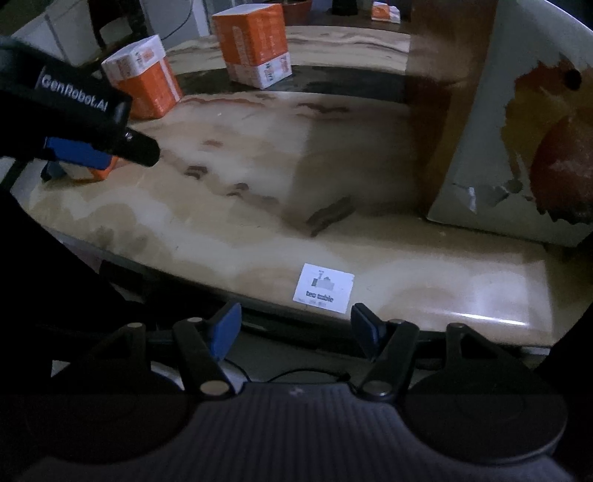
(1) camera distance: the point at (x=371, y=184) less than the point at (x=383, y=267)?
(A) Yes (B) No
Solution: B
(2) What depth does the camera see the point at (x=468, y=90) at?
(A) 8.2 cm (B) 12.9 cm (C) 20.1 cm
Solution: B
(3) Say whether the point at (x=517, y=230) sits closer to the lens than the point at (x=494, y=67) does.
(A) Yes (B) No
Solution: B
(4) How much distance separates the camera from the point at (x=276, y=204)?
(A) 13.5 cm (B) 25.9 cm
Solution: B
